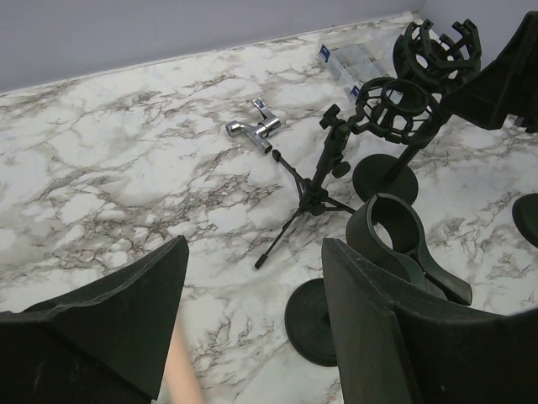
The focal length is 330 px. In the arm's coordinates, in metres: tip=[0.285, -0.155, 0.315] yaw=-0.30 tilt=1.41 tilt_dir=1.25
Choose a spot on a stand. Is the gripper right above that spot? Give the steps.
Stand: at (314, 197)
Spot straight below the gripper: (233, 344)
Gap right in the image ≈ 0.095 m
Gap up in the image ≈ 0.176 m
Image right, in the arm's axes = (cos(yaw), sin(yaw)) = (cos(-0.30), sin(-0.30)) = (0.955, -0.296)
Image up, in the arm's axes = (-sin(yaw), cos(yaw)) = (0.296, 0.955)
Move = gap right · image right + gap up · image up = 0.095 · (0.955, -0.296) + 0.176 · (0.296, 0.955) = (0.143, 0.140) m
New position = tip + move = (0.285, -0.155) + (0.143, 0.140) = (0.428, -0.015) m
Distance to move = √(0.143² + 0.140²) = 0.200 m
Lined up (within 0.02 m)? 0.200 ≥ 0.02, so no
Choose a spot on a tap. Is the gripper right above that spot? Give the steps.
Tap: at (266, 128)
Spot straight below the gripper: (233, 344)
Gap right in the image ≈ 0.032 m
Gap up in the image ≈ 0.329 m
Image right, in the arm's axes = (cos(yaw), sin(yaw)) = (cos(-0.30), sin(-0.30)) = (0.955, -0.296)
Image up, in the arm's axes = (-sin(yaw), cos(yaw)) = (0.296, 0.955)
Move = gap right · image right + gap up · image up = 0.032 · (0.955, -0.296) + 0.329 · (0.296, 0.955) = (0.128, 0.305) m
New position = tip + move = (0.285, -0.155) + (0.128, 0.305) = (0.413, 0.150) m
Distance to move = √(0.128² + 0.305²) = 0.331 m
Lined up (within 0.02 m)? 0.331 ≥ 0.02, so no
